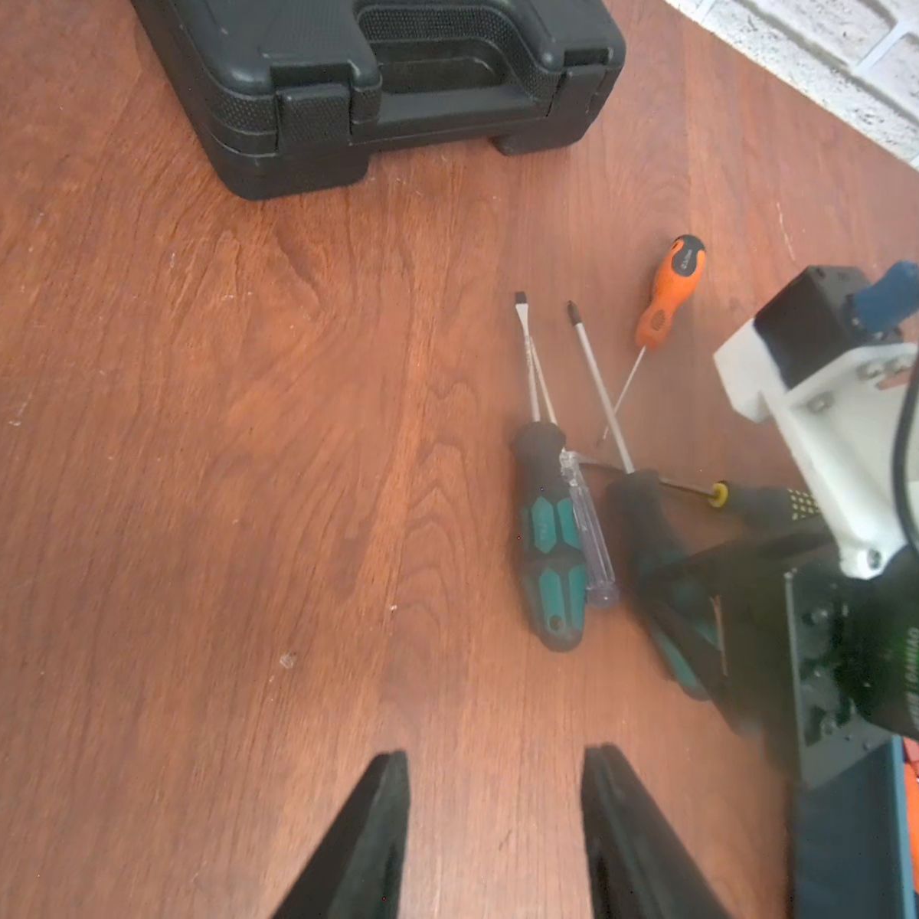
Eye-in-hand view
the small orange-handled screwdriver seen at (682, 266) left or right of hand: right
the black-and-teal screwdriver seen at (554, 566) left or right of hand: right
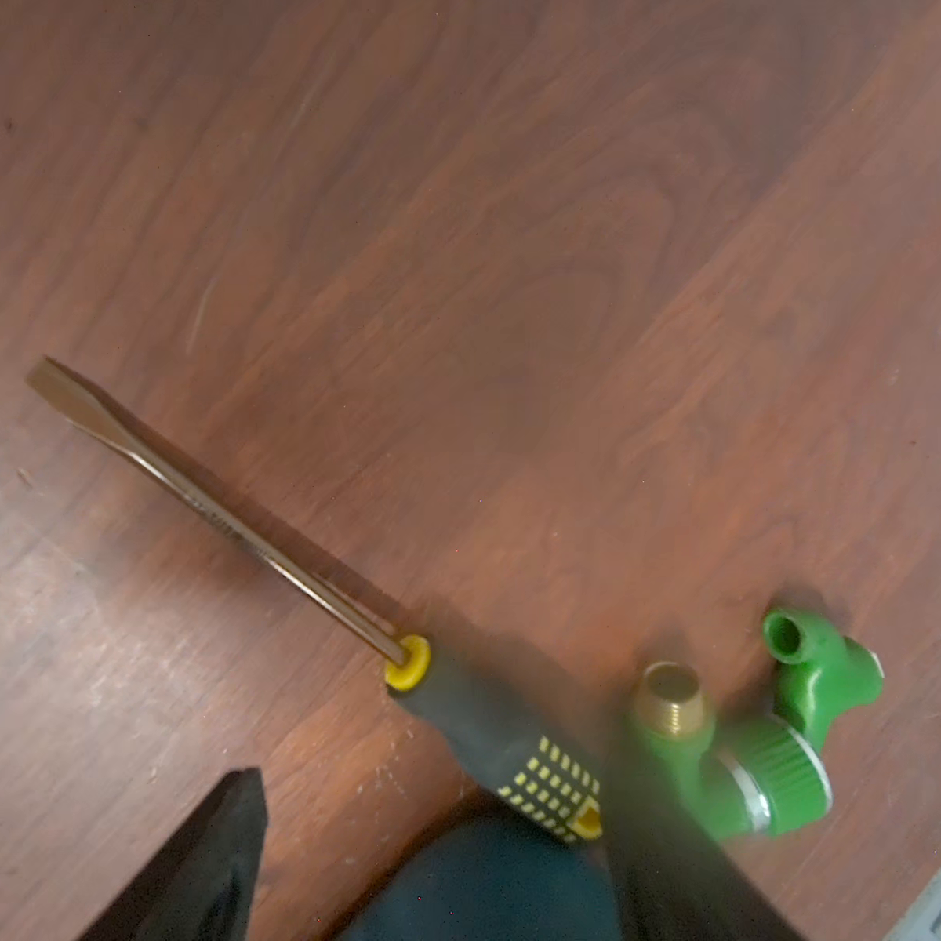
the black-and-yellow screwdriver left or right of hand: right
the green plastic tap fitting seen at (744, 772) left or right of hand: right
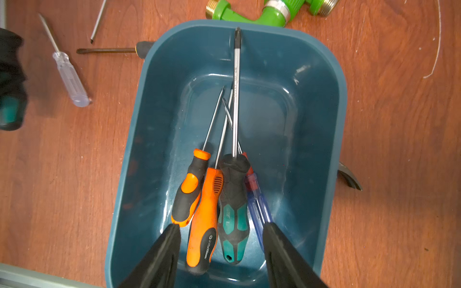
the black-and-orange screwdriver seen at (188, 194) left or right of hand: left
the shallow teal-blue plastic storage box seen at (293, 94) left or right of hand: right
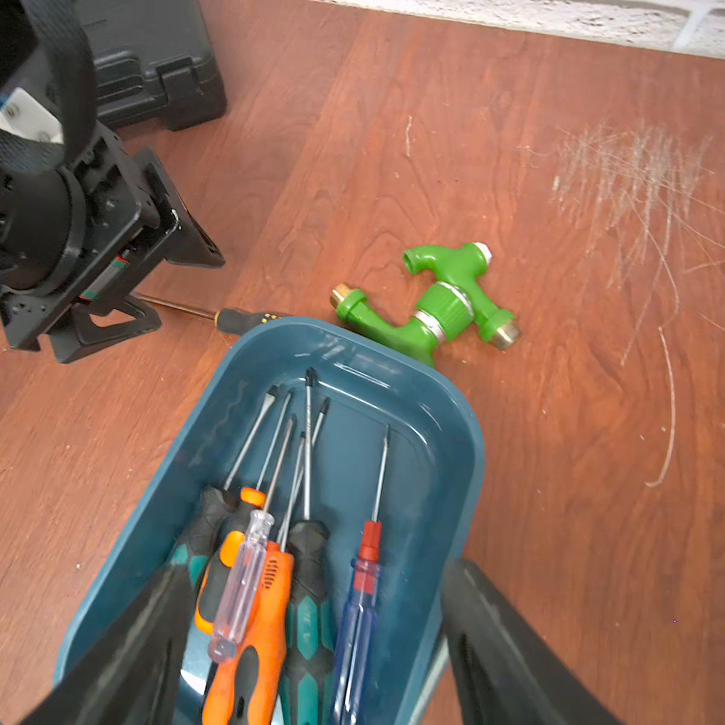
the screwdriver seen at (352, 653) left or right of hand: right
